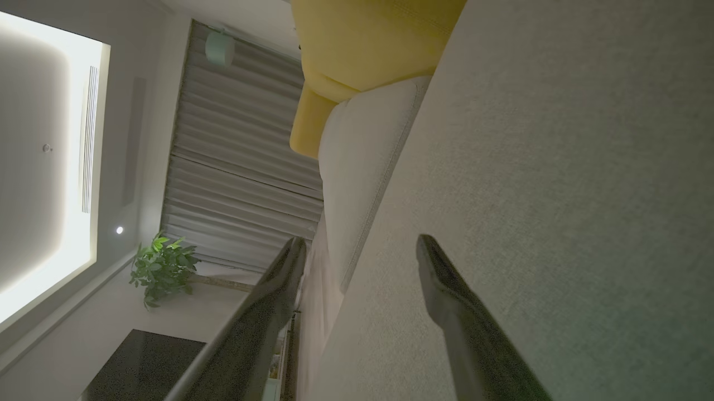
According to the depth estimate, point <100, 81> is 2.21 m from the camera.
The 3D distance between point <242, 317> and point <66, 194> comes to 3.38 m.
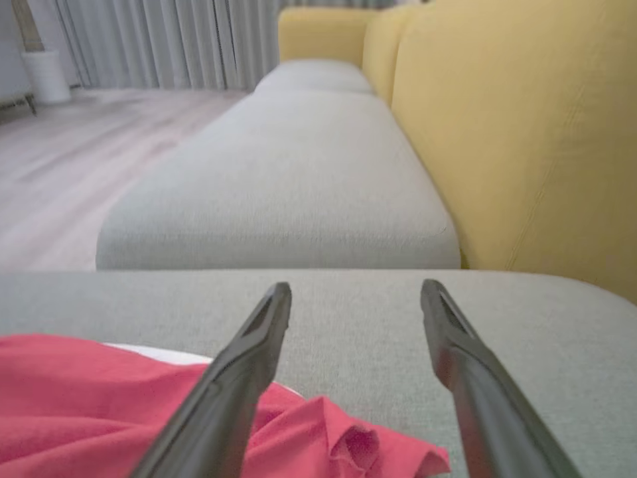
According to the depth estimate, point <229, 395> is 0.07 m from the camera.
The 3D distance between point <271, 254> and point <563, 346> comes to 0.35 m.
